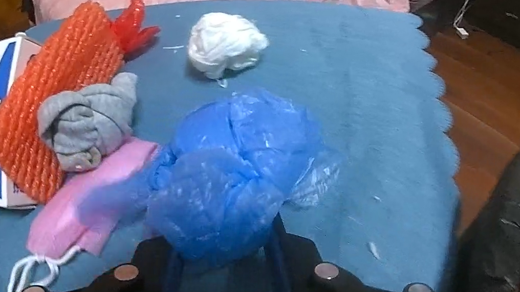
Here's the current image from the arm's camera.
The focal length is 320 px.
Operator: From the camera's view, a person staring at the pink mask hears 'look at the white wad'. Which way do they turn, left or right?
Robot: right
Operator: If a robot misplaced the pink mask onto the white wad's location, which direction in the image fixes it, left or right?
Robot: left
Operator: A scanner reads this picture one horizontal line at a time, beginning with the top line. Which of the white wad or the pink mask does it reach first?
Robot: the white wad
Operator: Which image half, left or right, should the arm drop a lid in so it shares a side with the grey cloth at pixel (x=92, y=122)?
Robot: left
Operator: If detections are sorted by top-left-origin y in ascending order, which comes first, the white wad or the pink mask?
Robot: the white wad
